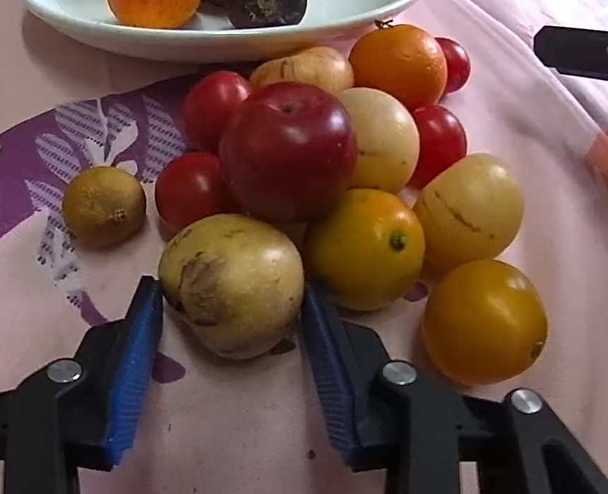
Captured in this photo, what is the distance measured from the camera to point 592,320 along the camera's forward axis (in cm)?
14.3

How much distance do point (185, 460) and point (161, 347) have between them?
36 millimetres

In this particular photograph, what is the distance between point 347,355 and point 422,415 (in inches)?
0.91

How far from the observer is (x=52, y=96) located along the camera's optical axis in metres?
0.173

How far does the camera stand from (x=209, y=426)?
117mm

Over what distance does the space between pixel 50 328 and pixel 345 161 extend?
10.6 centimetres

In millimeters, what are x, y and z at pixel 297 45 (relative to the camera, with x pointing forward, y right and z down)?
(166, -1, -82)

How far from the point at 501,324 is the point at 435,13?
22.1cm

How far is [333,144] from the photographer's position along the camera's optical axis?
10.8cm

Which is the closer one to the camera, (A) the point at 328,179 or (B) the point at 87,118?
(A) the point at 328,179

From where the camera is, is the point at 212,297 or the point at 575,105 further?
the point at 575,105

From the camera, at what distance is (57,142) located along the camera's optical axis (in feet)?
0.526

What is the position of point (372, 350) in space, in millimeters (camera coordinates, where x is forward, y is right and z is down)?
(94, 15, 23)

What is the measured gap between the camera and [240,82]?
5.79 inches

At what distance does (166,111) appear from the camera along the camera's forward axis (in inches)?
6.95

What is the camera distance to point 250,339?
4.25 inches

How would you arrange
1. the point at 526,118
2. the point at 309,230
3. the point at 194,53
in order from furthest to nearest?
the point at 526,118
the point at 194,53
the point at 309,230

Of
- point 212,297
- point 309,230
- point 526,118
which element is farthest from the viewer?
point 526,118

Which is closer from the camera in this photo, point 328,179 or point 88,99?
point 328,179

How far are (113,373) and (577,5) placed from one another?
0.431 meters

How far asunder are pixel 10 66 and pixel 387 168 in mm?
199

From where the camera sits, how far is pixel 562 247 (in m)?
0.159

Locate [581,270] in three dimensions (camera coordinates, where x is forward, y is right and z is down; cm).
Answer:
(15.4, 11.5, 1.4)
